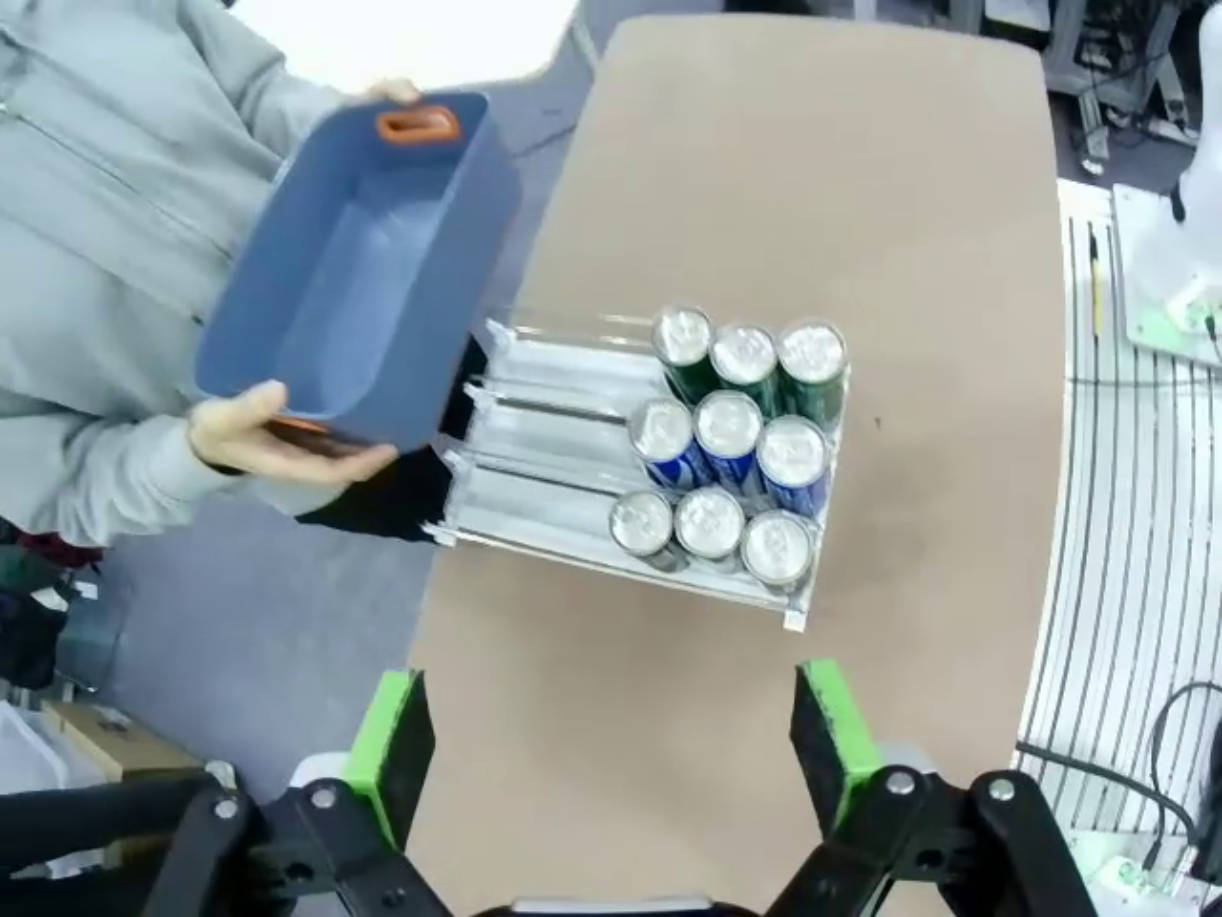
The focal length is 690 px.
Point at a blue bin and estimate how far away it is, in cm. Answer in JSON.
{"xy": [350, 300], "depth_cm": 54.9}
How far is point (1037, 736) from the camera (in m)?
0.599
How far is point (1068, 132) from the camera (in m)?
1.505
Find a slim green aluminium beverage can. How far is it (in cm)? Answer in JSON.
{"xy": [812, 348], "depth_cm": 50.6}
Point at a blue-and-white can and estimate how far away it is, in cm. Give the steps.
Pixel: (659, 425)
Endpoints: (639, 456), (693, 436)
Size in pixels = sqrt((693 - 639)**2 + (456 - 436)**2) = 58 px
Actual size ~ 4.4 cm
Distance from the camera = focal length * actual size / size in pixels = 690 * 4.4 / 58 = 52.3 cm
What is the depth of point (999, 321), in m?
0.606
